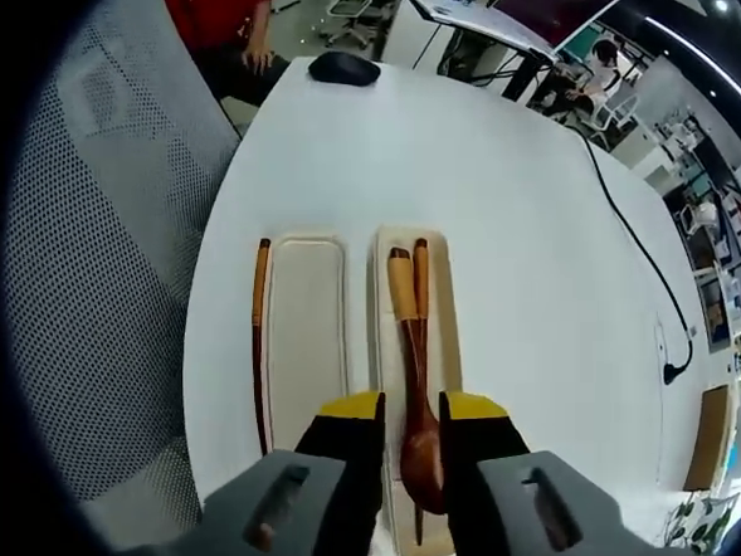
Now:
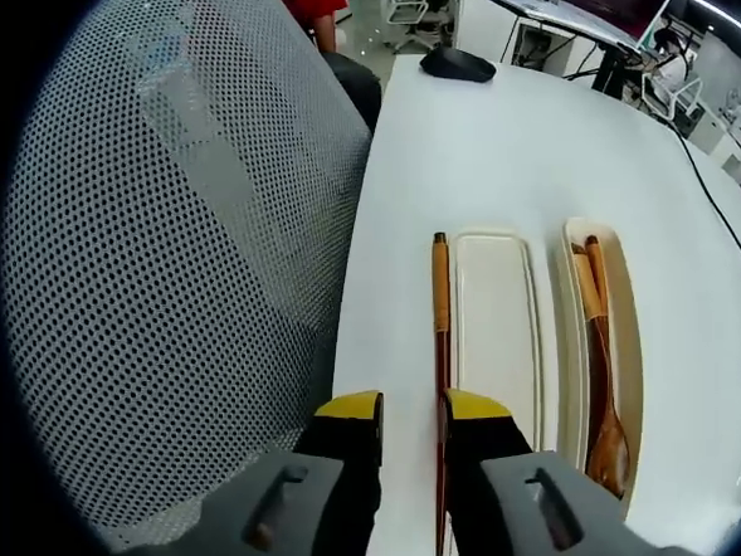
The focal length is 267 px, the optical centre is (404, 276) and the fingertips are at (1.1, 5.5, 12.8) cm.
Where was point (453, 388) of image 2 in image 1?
[264, 376]
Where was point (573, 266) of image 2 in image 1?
[383, 269]
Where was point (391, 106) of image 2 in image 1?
[267, 110]
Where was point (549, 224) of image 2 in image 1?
[373, 229]
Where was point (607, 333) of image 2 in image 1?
[423, 335]
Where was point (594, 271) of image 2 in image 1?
[416, 273]
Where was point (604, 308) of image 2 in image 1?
[422, 311]
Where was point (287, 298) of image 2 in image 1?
[153, 285]
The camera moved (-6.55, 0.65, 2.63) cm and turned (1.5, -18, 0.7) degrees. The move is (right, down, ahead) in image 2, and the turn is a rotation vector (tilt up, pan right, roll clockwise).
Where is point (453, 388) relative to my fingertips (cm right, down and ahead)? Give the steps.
In image 1: (264, 376)
Lens distortion: too large to triangulate
Depth ~ 13.4 cm
Right of the camera ~ 2.6 cm
Down from the camera ~ 6.1 cm
From the fingertips = (right, down, depth) - fingertips = (2.6, 6.1, 13.4) - (1.1, 5.5, 12.8) = (1.5, 0.6, 0.6) cm
Between the fingers? maybe
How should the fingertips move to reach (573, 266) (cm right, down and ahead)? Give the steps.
In image 1: (383, 269)
Lens distortion: too large to triangulate
Depth ~ 14.2 cm
Right of the camera ~ 10.4 cm
Down from the camera ~ -0.6 cm
From the fingertips = (right, down, depth) - fingertips = (10.4, -0.6, 14.2) - (1.1, 5.5, 12.8) = (9.3, -6.1, 1.4) cm
Between the fingers? no
